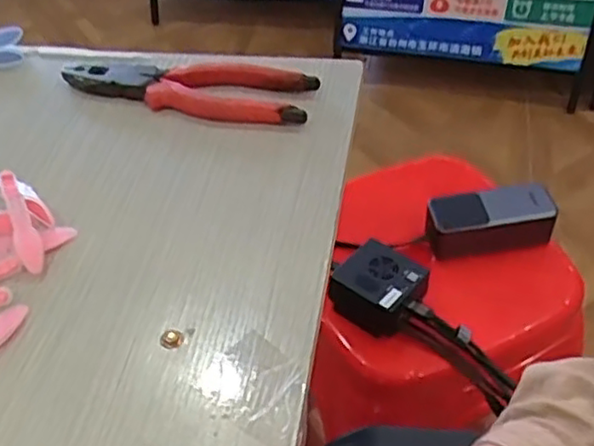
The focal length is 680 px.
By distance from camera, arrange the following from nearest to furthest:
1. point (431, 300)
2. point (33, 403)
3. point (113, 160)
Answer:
point (33, 403) < point (113, 160) < point (431, 300)

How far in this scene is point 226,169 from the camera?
0.443 m

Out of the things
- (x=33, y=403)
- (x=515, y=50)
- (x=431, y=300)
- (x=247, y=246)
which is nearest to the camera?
(x=33, y=403)

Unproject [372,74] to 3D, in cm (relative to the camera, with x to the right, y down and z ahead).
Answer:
(20.5, -40.4, 191.8)

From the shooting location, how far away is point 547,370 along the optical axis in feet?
1.092

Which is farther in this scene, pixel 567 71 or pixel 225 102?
pixel 567 71

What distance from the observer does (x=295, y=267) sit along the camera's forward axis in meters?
0.380

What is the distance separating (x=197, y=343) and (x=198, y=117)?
0.186 meters

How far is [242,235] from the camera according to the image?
1.322 ft

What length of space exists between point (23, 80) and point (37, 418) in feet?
0.994

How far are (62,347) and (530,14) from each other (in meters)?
1.655

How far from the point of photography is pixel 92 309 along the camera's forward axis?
370 mm

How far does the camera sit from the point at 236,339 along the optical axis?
0.347 meters

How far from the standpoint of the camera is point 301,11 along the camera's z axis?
6.797 ft

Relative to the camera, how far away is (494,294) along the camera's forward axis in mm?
751

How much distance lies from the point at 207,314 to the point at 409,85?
5.277ft

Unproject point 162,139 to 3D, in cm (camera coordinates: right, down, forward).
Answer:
(-9.2, -5.7, 46.8)

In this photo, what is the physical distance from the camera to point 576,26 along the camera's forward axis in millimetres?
1735

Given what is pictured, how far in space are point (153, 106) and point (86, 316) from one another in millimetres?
182

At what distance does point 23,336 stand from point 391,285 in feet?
1.237

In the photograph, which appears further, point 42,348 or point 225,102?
point 225,102

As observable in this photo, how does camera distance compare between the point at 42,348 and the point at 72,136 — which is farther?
the point at 72,136

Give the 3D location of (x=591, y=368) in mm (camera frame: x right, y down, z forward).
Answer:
(140, 70, 326)
